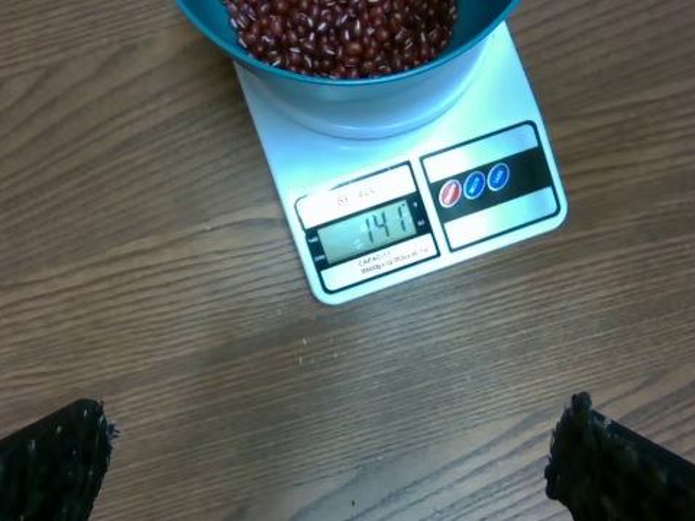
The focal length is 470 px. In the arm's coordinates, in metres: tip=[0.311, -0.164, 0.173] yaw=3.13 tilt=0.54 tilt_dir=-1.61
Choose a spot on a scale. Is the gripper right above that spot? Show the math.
Scale: at (453, 217)
Where the gripper would land: (332, 347)
Gap right in the picture ≈ 0.067 m
Gap up in the picture ≈ 0.074 m
Picture right, in the arm's axes = (cos(yaw), sin(yaw)) = (cos(3.13), sin(3.13)) = (-1.000, 0.012)
Picture up, in the arm's axes = (-sin(yaw), cos(yaw)) = (-0.012, -1.000)
Move = gap right * picture right + gap up * picture up = 0.067 * (-1.000, 0.012) + 0.074 * (-0.012, -1.000) = (-0.068, -0.073) m
New position = tip + move = (0.311, -0.164) + (-0.068, -0.073) = (0.243, -0.237) m
Length of the move = sqrt((-0.068)^2 + (-0.073)^2) = 0.100 m
Lined up (within 0.02 m)? 0.100 >= 0.02, so no
